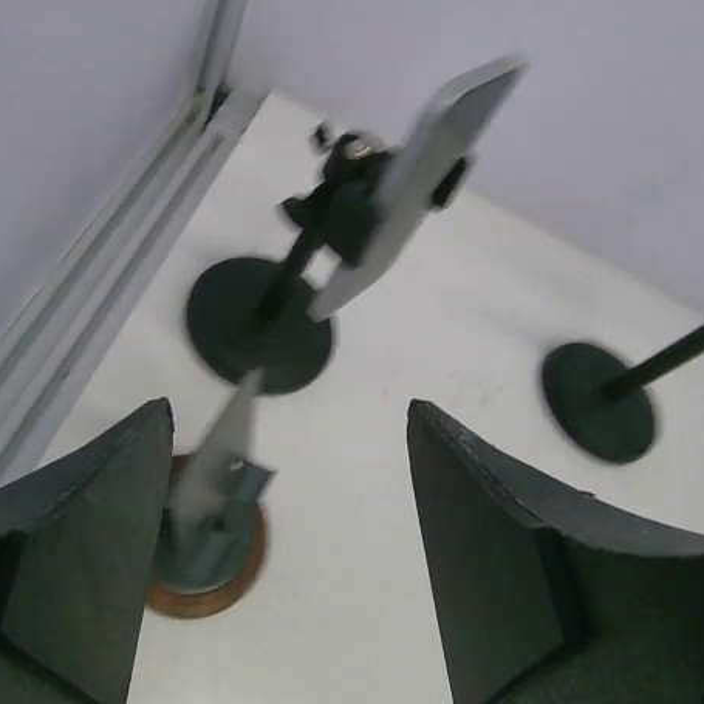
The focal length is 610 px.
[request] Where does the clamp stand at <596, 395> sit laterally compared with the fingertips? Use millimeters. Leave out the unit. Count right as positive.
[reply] 253
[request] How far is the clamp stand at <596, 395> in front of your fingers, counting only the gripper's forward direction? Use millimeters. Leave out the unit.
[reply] 204
